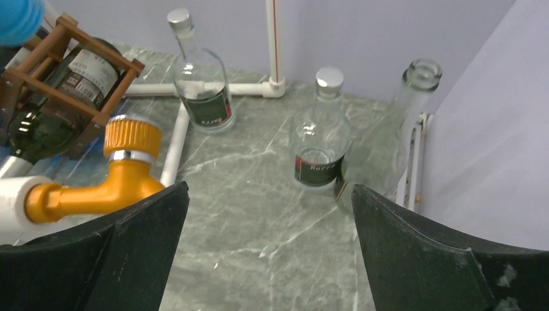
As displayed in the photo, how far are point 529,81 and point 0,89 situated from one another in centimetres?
64.5

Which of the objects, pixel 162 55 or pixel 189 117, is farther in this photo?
pixel 162 55

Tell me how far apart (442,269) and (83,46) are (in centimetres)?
53.6

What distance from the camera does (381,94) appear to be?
610mm

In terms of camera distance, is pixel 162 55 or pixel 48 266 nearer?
pixel 48 266

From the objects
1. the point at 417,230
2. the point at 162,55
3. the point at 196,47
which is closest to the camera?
the point at 417,230

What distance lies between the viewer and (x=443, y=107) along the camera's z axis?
0.561 m

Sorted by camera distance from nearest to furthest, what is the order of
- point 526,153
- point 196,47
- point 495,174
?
point 526,153 → point 495,174 → point 196,47

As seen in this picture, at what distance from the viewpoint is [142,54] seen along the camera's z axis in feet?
2.334

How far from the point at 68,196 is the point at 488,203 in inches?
16.44

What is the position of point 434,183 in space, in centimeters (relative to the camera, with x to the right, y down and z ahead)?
(28.1, 5.2, 50.5)

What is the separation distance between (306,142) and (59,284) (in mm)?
354

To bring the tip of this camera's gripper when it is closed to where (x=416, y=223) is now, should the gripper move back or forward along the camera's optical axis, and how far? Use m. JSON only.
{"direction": "back", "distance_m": 0.062}

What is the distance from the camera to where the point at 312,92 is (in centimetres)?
63.3

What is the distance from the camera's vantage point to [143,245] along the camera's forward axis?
4.00 inches

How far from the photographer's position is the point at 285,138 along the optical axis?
1.874ft

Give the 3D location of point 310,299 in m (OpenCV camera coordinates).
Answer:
(0.046, 0.218, 0.422)

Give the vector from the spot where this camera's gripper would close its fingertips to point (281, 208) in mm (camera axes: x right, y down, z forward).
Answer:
(10, 77, 347)

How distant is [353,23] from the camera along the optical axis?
500mm

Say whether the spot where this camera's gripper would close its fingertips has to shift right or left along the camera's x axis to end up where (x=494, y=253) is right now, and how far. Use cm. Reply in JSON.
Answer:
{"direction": "right", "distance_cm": 4.4}

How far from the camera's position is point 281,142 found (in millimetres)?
566

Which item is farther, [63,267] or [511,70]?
[511,70]

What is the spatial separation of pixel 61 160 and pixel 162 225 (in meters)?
0.580

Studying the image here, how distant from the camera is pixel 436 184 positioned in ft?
1.621

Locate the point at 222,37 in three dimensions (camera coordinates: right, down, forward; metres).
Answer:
(-0.127, -0.259, 0.620)

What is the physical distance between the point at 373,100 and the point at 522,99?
1.027 feet

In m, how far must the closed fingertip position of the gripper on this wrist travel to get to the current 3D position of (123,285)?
0.078
